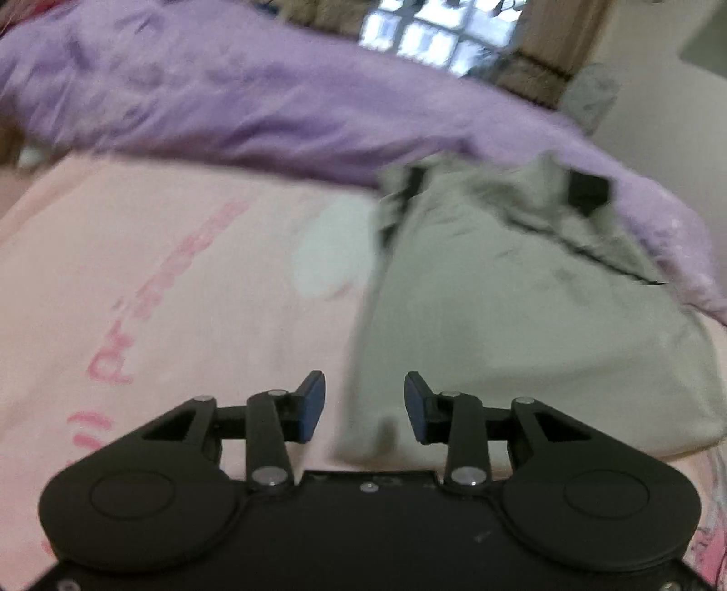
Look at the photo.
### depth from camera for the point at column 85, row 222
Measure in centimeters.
~22.0cm

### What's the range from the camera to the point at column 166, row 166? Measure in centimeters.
~30.0cm

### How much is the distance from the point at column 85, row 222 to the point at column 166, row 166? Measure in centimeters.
~11.5cm

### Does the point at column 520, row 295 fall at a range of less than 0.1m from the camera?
nope

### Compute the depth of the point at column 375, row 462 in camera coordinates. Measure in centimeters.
~16.2cm

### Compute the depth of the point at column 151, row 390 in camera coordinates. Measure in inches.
~6.3in

